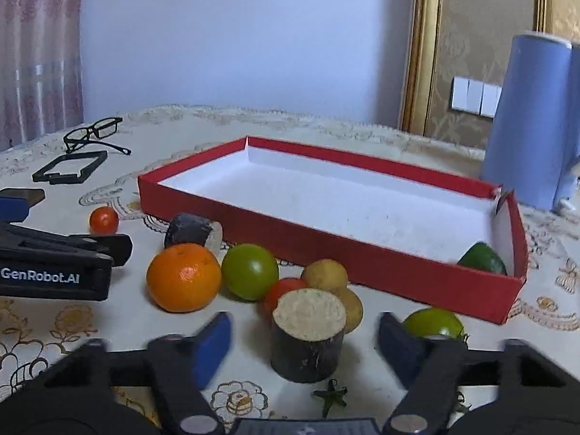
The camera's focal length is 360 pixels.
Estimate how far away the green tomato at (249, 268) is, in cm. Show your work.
Real size ≈ 3.2 cm
Endpoints: (231, 291), (265, 250)
Size in pixels = sqrt((265 - 231)^2 + (291 - 250)^2) = 53 px
Distance = focal length * real size / size in pixels = 360 * 3.2 / 53 = 21.7 cm
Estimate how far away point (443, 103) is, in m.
0.888
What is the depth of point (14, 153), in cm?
49.9
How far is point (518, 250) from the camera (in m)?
0.239
